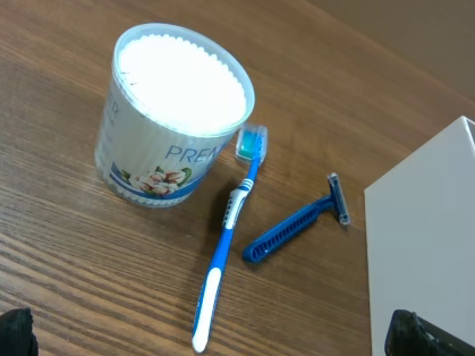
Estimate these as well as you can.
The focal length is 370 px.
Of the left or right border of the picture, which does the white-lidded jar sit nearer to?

Left.

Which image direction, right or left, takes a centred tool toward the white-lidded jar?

Left.

